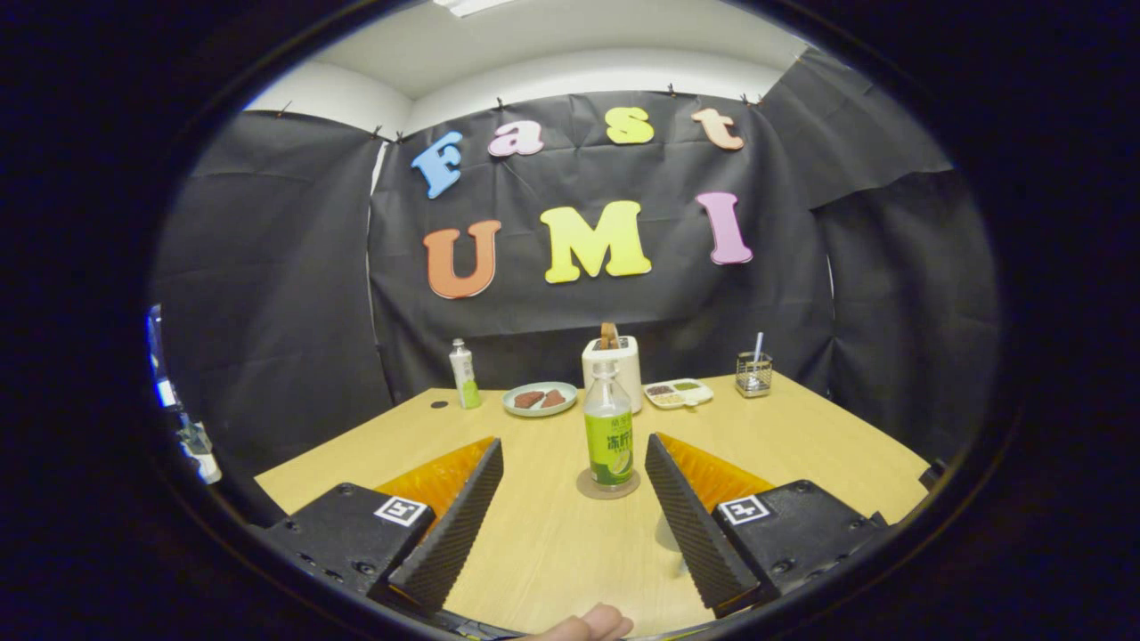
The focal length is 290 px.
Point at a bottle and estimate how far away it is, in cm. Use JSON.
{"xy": [607, 406], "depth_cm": 34.4}
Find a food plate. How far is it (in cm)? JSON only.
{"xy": [567, 390], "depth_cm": 78.5}
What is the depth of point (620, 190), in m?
0.873
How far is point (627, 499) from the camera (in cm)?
30.4
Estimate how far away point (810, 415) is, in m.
0.422
